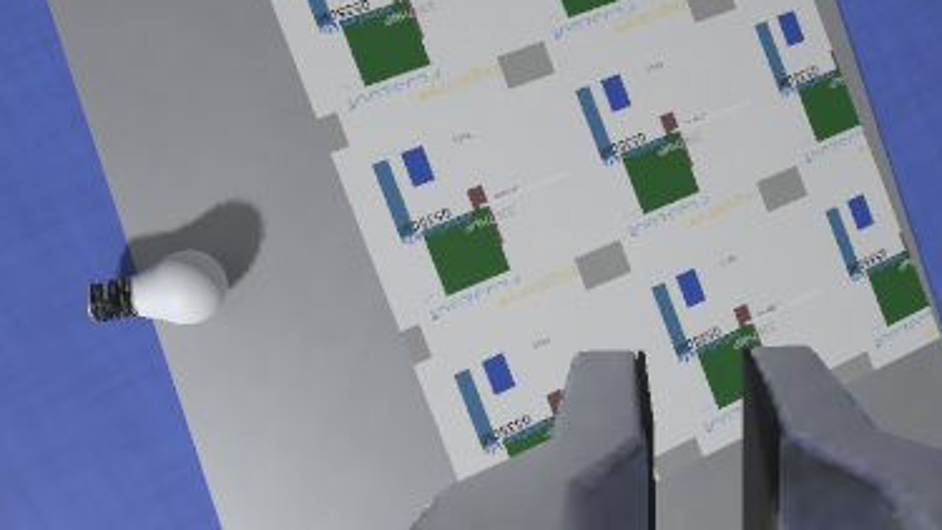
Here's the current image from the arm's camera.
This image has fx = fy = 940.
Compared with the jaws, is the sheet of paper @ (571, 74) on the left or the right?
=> Left.
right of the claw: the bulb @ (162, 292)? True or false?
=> False.
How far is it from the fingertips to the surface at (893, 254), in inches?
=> Approximately 12.5 inches.
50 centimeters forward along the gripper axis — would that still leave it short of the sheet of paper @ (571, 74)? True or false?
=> False.
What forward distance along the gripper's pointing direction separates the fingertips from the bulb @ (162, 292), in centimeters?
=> Approximately 18.9 centimeters.
